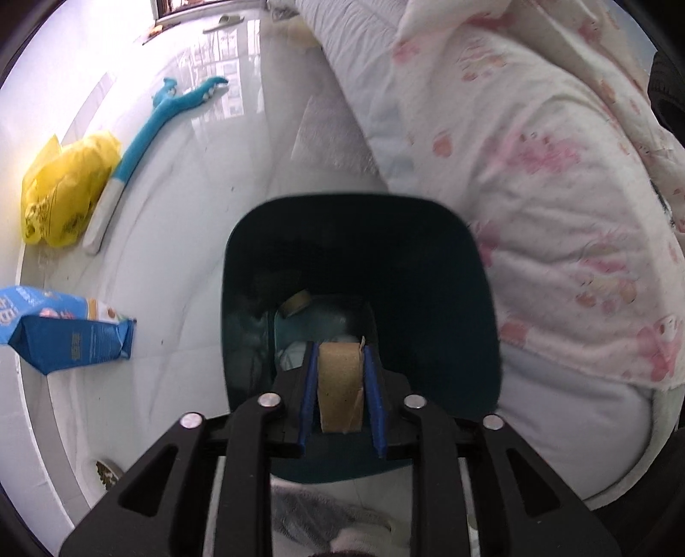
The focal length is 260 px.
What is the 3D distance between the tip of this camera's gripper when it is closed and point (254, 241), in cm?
12.9

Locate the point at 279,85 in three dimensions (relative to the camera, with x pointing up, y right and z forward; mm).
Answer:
(612, -190, 627)

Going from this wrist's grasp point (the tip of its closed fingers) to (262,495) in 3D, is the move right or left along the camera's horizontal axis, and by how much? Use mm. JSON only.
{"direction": "left", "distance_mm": 18}

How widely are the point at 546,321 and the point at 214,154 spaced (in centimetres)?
67.8

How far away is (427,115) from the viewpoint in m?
0.219

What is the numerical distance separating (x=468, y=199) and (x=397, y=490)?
0.520 m

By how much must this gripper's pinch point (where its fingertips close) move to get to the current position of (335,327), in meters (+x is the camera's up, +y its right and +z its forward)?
(-0.042, -0.009, 0.328)

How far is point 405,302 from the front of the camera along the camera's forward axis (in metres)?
0.367

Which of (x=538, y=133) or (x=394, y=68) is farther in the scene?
(x=394, y=68)

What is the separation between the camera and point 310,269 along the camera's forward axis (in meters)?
0.348

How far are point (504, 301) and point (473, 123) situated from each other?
15.8 cm

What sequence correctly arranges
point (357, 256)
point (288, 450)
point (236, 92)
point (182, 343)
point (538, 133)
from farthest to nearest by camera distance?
point (236, 92) → point (182, 343) → point (357, 256) → point (538, 133) → point (288, 450)

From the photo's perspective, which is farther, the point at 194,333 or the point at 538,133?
the point at 194,333

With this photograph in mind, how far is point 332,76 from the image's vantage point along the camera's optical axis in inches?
26.55

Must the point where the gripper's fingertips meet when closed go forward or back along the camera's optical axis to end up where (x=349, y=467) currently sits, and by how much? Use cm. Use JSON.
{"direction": "forward", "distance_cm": 3.2}

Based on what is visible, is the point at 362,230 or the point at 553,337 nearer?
the point at 553,337

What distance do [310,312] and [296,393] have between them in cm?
37.4

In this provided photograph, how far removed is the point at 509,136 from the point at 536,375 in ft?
0.621

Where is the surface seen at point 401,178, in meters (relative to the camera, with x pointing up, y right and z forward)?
(0.133, 0.076, 0.306)

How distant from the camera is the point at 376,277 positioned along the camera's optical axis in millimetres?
406

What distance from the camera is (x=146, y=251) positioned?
1.423 ft

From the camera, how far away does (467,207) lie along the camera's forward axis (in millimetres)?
216

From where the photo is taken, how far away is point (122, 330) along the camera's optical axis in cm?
36.1

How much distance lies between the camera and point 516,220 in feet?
0.548

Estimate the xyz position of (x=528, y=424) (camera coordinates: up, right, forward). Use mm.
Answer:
(-112, 149, 147)

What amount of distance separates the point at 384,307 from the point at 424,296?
0.432 ft

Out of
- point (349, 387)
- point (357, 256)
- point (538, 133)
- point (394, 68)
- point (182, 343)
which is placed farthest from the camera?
point (182, 343)
